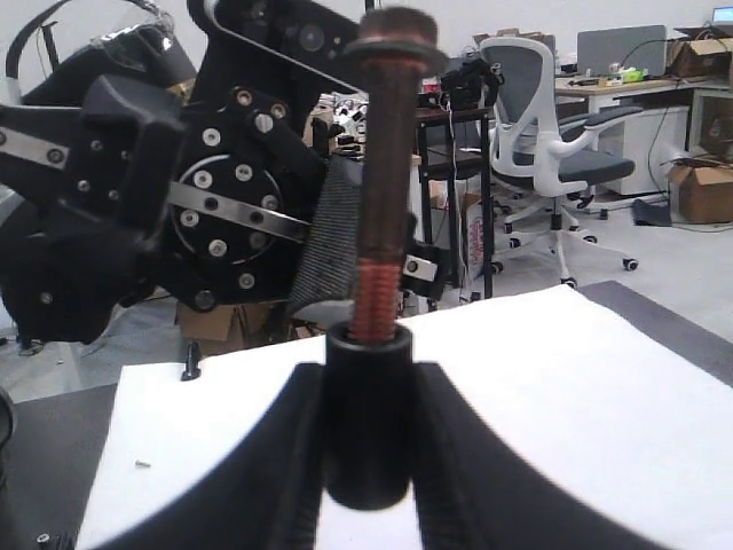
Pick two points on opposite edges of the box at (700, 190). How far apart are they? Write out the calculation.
Real size ≈ 28.0 cm
Endpoints: (700, 167), (700, 222)
Size in pixels = 222 - 167 = 55 px
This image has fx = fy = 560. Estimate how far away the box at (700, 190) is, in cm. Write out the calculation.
Distance from the camera = focal length × real size / size in pixels = 560 × 28.0 / 55 = 285.1 cm
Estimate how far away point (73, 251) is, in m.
0.167
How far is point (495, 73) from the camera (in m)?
1.975
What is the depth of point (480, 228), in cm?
243.4
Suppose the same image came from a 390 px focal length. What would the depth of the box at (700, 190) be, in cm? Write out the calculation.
Distance from the camera = focal length × real size / size in pixels = 390 × 28.0 / 55 = 198.5 cm
